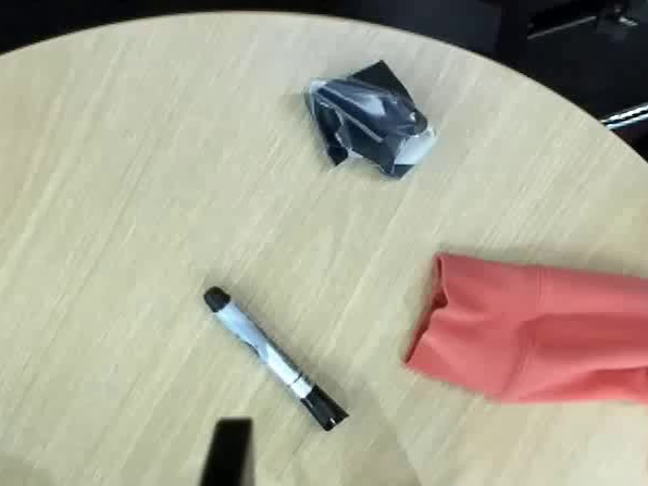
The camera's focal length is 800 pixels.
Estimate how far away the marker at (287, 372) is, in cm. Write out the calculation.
Actual size ≈ 13.2 cm
Edges: (206, 291), (337, 423)
Size in the image = sqrt((337 - 206)^2 + (423 - 291)^2) = 186 px
Distance from the camera = focal length * actual size / size in the image = 800 * 13.2 / 186 = 56.8 cm
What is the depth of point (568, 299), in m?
0.574
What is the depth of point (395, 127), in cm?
49.4
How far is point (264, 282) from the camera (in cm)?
53.9
